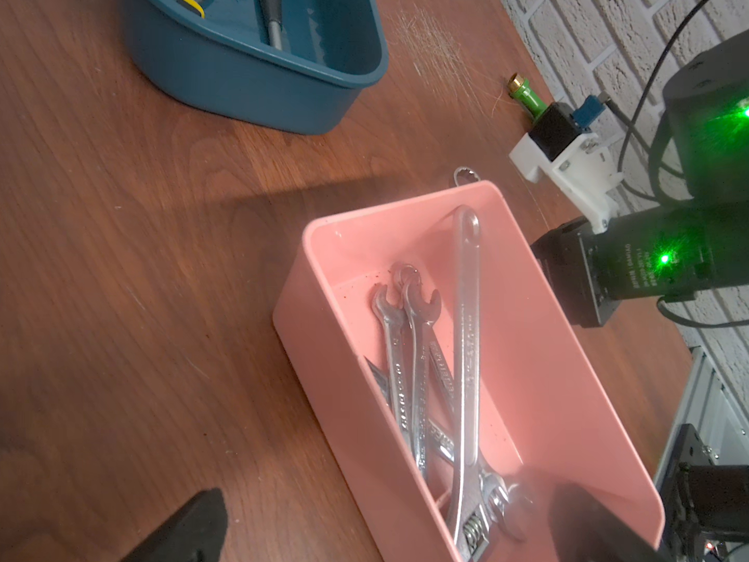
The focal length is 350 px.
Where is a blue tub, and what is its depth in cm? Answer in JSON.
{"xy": [210, 60], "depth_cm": 19.0}
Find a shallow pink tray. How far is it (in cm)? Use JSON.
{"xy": [550, 426], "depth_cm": 25.6}
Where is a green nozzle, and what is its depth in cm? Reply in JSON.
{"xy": [518, 88], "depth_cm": 49.0}
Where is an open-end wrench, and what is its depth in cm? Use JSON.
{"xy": [390, 315], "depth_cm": 24.6}
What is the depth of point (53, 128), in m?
0.177
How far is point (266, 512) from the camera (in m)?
0.173
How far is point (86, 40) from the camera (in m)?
0.200
